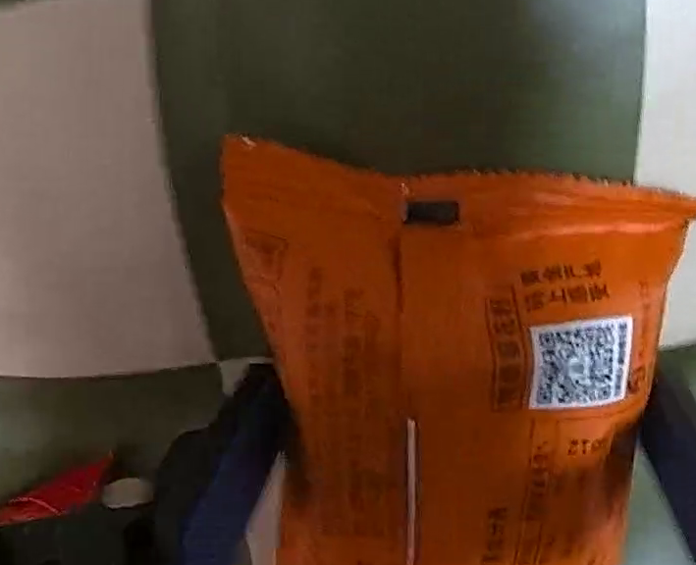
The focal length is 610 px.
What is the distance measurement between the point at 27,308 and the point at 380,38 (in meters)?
0.083

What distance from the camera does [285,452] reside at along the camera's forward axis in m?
0.107

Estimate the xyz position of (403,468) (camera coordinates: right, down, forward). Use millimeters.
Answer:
(8, 30, 95)

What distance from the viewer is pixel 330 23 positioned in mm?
83

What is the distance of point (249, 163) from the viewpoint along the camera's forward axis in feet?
0.295

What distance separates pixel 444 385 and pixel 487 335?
10 millimetres

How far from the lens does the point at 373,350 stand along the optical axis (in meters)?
0.092

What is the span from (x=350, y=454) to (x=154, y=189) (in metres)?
0.053

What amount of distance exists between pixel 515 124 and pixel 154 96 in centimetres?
5.7

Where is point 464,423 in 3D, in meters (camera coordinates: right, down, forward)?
(0.018, 0.022, 0.091)

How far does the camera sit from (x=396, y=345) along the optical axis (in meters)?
0.091

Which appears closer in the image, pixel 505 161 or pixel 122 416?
pixel 505 161

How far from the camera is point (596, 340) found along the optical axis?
0.086m

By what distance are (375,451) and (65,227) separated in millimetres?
65

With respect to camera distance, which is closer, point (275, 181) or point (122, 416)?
point (275, 181)

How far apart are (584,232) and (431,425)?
0.038 meters

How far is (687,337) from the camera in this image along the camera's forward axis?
0.341 ft

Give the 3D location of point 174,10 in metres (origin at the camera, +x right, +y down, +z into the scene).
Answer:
(-0.028, -0.040, 0.082)

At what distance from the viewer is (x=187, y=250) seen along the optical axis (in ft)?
0.329

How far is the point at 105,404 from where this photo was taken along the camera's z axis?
12.2 centimetres

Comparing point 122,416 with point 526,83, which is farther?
point 122,416
